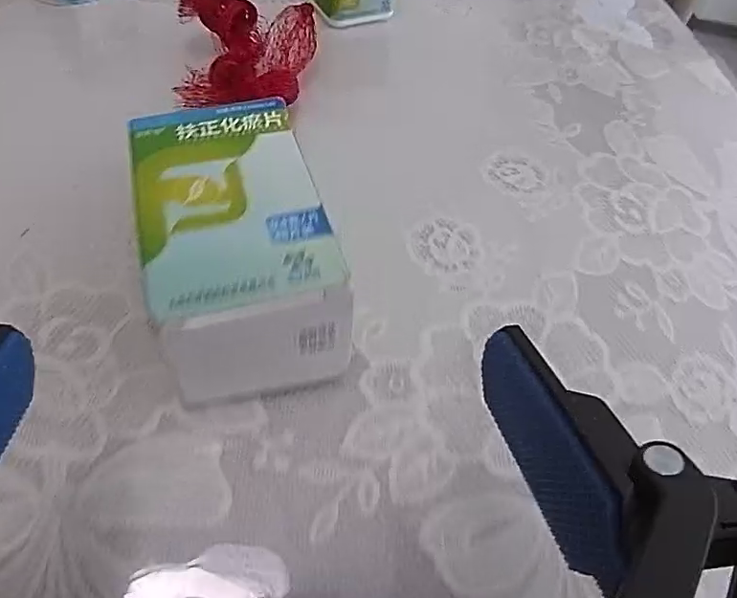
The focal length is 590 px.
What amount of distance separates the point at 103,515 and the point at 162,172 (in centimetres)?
9.6

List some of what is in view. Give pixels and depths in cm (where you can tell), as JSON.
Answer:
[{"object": "red net scrap", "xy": [249, 38]}, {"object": "green-and-white medicine box", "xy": [240, 235], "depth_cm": 14.1}]

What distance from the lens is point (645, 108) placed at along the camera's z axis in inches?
10.77

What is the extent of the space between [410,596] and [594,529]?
8.4 centimetres

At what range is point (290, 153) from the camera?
0.519 feet

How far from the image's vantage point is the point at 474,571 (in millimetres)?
150

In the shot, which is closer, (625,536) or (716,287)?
(625,536)

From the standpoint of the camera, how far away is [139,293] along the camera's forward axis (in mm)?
181

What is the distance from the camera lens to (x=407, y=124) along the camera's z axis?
0.241m

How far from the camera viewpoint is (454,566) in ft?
0.492

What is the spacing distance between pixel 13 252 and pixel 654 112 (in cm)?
30.2

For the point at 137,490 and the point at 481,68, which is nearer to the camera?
the point at 137,490

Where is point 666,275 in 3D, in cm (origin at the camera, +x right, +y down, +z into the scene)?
(11.9, -0.4, 21.4)

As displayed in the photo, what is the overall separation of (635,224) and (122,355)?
19.9 cm

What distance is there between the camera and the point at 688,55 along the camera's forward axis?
31.6cm

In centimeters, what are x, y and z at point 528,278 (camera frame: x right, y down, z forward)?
(5.7, -0.5, 20.5)

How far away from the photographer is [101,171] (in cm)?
20.5

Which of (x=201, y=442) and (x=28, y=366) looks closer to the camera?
(x=28, y=366)
